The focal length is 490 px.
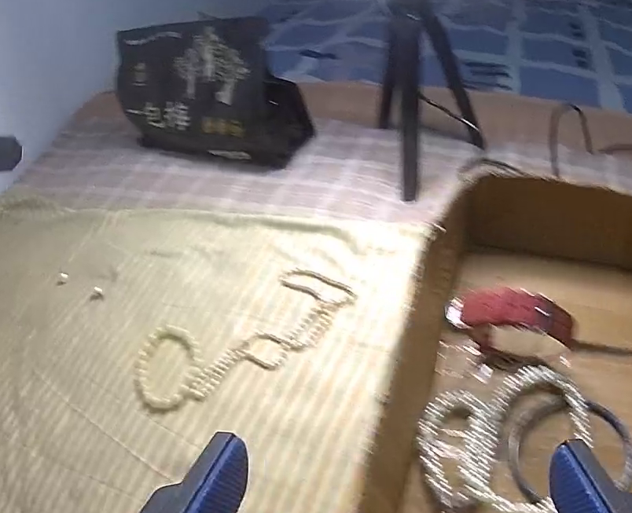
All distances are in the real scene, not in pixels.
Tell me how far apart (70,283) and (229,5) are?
2.604 feet

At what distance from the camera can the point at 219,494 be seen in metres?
0.093

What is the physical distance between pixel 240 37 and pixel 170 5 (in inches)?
20.72

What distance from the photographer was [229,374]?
0.985 feet

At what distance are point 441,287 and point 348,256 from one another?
3.59 inches

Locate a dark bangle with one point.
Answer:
(613,446)

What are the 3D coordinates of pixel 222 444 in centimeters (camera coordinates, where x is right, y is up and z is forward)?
(-2.3, -4.2, 10.3)

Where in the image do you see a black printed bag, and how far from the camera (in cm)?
(208, 93), 45.3 cm

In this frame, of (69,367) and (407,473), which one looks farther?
(69,367)

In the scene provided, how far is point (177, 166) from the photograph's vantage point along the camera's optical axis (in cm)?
50.5

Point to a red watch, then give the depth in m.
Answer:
[508,313], 0.224 m

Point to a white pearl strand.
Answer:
(468, 446)

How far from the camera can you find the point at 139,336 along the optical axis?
34.0 cm

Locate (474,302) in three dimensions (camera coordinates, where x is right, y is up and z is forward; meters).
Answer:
(0.082, -0.023, 0.242)

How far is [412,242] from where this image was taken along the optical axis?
0.353m

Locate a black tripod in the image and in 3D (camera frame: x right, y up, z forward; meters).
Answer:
(409, 76), at (0.071, 0.148, 0.372)

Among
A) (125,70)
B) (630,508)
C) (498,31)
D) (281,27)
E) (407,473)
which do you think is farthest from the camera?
(281,27)

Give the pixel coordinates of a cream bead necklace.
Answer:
(240,353)

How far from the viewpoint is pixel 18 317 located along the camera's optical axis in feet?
1.250

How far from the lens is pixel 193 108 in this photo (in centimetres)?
47.2

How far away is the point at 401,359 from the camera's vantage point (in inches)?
8.59

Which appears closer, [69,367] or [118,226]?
[69,367]

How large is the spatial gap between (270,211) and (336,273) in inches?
4.07
